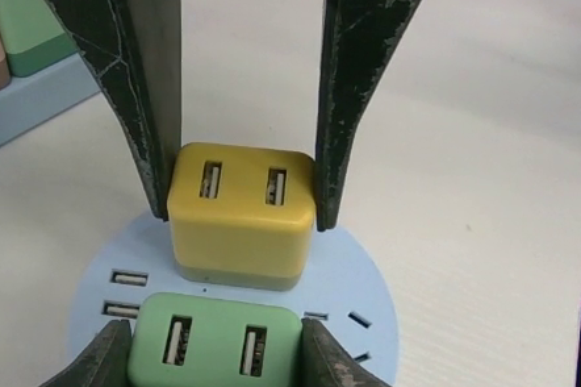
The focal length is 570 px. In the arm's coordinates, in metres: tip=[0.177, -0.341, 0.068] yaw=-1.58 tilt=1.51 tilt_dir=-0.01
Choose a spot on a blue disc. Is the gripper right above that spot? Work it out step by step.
Blue disc: at (338, 295)
Spot straight below the gripper: (218, 332)
Offset right in the picture ≈ 0.042 m
Offset up in the picture ≈ 0.029 m
Picture right, in the arm's axes = (cos(yaw), sin(yaw)) = (cos(-1.58), sin(-1.58)) = (-0.009, -1.000)
Picture up, in the arm's axes = (-sin(yaw), cos(yaw)) = (1.000, -0.009)
Move = offset right × picture right + offset up × picture up = 0.042 × (-0.009, -1.000) + 0.029 × (1.000, -0.009) = (0.029, -0.042) m
New position = tip + move = (0.177, -0.341) + (0.029, -0.042) = (0.206, -0.383) m
Length of the move = √(0.029² + (-0.042)²) = 0.051 m
Lined up (within 0.02 m)? 0.051 ≥ 0.02, so no
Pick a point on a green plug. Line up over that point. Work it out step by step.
Green plug: at (37, 41)
Spot straight below the gripper: (218, 332)
Offset right in the picture ≈ -0.076 m
Offset up in the picture ≈ 0.145 m
Picture right, in the arm's axes = (cos(yaw), sin(yaw)) = (cos(-1.58), sin(-1.58)) = (-0.009, -1.000)
Picture up, in the arm's axes = (-sin(yaw), cos(yaw)) = (1.000, -0.009)
Move = offset right × picture right + offset up × picture up = -0.076 × (-0.009, -1.000) + 0.145 × (1.000, -0.009) = (0.146, 0.075) m
New position = tip + move = (0.177, -0.341) + (0.146, 0.075) = (0.323, -0.266) m
Length of the move = √(0.146² + 0.075²) = 0.164 m
Lined up already (within 0.02 m)? 0.164 ≥ 0.02, so no
